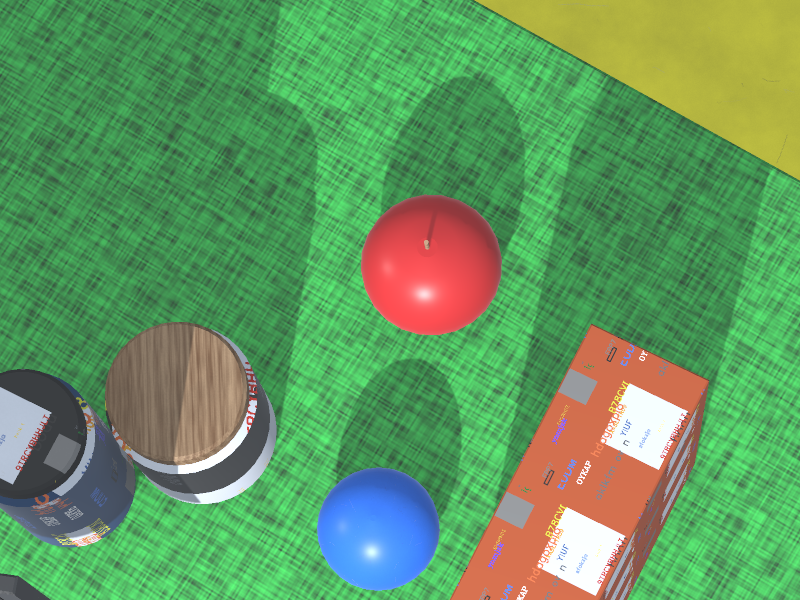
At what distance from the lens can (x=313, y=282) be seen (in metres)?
1.528

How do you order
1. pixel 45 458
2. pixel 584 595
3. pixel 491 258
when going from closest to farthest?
pixel 584 595 → pixel 45 458 → pixel 491 258

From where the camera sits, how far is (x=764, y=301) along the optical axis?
1506 millimetres

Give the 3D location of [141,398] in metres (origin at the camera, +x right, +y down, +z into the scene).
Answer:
(-0.136, 0.052, 1.400)

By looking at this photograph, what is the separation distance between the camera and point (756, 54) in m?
2.323

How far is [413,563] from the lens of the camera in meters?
1.433

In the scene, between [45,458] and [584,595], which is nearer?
[584,595]

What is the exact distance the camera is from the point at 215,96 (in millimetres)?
1561

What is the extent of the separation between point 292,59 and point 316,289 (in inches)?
5.53

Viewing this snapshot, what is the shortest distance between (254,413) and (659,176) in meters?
0.285

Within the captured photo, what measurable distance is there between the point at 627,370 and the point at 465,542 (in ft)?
0.760

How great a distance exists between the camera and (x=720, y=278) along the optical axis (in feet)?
4.958

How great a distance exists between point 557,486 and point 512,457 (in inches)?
8.58

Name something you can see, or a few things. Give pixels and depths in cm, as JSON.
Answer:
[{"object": "ball", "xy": [378, 529], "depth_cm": 142.2}]

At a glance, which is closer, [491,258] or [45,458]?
[45,458]

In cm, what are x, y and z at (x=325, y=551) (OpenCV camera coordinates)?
(-4.0, 13.6, 144.2)

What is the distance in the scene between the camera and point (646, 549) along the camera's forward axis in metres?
1.426

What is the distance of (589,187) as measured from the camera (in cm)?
153.0
